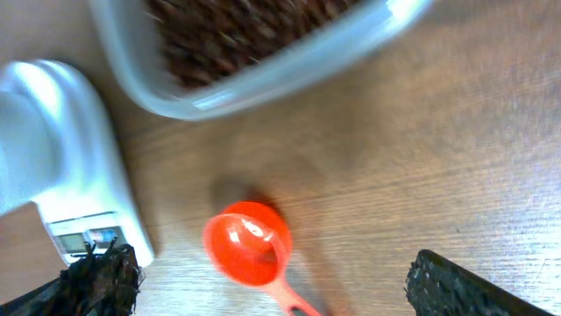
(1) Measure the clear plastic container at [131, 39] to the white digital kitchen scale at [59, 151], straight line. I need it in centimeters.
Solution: I get 17cm.
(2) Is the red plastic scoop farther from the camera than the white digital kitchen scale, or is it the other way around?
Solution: The white digital kitchen scale is further.
